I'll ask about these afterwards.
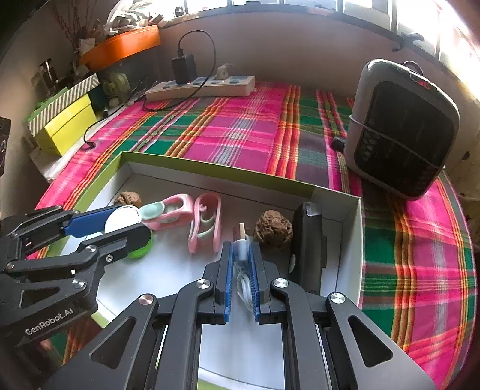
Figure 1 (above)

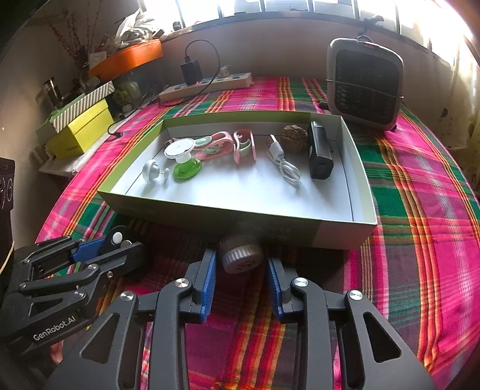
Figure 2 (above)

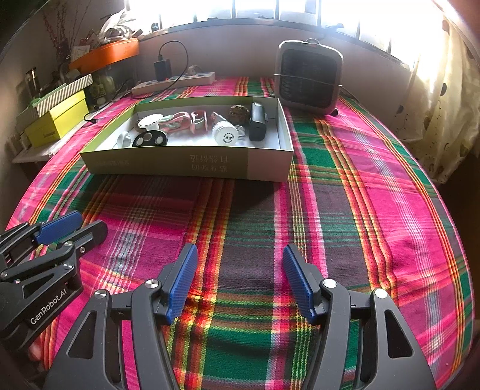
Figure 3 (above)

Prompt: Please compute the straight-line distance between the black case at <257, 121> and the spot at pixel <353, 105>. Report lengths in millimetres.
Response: Around 381 millimetres.

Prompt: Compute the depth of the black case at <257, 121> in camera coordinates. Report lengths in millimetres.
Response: Around 197 millimetres.

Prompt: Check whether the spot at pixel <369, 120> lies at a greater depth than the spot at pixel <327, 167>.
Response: Yes.

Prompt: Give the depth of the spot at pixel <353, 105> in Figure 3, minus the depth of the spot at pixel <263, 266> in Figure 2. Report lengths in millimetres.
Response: 256 millimetres.

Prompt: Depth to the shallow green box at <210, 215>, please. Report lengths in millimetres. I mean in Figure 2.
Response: Around 118 millimetres.

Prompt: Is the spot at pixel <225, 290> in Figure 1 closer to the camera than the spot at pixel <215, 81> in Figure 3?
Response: Yes.

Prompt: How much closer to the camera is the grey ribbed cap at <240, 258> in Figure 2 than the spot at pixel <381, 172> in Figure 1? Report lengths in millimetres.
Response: 41 millimetres.

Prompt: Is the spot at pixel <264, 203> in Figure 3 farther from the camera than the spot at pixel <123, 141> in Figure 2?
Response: No.

